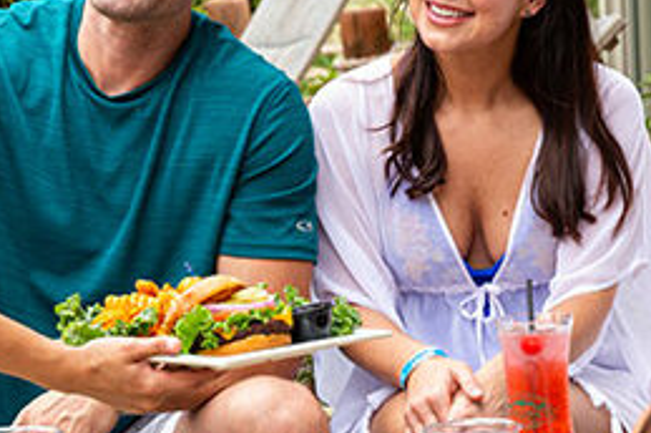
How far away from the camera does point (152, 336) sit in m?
2.68

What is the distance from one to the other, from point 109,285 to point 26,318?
0.16m

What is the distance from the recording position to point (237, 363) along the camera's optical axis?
2.59 m

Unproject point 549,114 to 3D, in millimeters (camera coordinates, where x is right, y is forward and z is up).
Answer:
(406, 3271, 185)

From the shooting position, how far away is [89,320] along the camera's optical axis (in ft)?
8.91

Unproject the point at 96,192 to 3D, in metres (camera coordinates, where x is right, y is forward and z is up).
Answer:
(-0.40, 3.14, 0.04)

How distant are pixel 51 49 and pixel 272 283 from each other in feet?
1.94

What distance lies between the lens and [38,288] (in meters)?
3.13

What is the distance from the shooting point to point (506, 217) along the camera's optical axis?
128 inches

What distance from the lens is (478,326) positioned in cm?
321

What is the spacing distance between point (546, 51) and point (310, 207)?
0.53 meters

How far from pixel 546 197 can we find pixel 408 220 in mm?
247

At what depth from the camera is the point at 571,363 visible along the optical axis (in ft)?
10.5

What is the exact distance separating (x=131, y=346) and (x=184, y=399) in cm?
19

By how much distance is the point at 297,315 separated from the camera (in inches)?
108

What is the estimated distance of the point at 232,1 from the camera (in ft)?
23.4

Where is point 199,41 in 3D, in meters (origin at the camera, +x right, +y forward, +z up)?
(-0.23, 3.25, 0.32)

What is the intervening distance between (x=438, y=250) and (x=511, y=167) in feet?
0.69
